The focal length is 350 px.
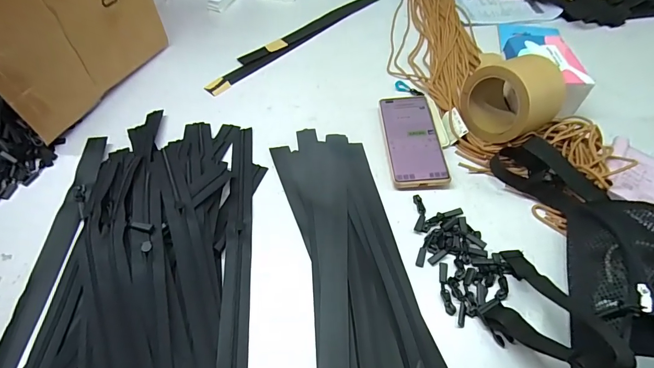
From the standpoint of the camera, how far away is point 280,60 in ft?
2.13

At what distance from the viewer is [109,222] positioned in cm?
38.4

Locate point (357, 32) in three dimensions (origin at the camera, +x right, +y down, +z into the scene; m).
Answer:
(0.059, -0.299, 0.700)

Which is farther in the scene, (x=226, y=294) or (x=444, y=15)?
(x=444, y=15)

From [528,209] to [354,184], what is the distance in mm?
227

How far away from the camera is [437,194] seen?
472 millimetres

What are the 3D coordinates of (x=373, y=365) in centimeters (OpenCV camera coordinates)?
(4.5, 17.8, 34.0)

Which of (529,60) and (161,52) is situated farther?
(161,52)

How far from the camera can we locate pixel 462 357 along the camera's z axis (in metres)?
0.36

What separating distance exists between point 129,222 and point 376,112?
0.38 m

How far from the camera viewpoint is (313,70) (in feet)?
2.07

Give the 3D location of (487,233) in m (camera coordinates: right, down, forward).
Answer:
(0.199, 0.062, 0.437)

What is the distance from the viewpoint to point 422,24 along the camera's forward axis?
710 millimetres

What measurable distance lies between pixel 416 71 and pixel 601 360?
19.18 inches

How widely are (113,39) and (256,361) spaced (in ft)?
1.77

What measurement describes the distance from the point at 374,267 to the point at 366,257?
0.051 feet

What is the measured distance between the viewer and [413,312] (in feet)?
1.23

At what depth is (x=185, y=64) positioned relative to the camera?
649 millimetres

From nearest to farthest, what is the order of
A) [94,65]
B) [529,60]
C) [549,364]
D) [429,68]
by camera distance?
[549,364]
[529,60]
[94,65]
[429,68]

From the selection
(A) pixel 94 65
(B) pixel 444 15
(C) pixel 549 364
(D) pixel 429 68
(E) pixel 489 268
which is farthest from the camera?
(B) pixel 444 15

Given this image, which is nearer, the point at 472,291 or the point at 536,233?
the point at 472,291

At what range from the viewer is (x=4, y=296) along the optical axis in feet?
1.27

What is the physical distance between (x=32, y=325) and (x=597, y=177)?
2.206ft
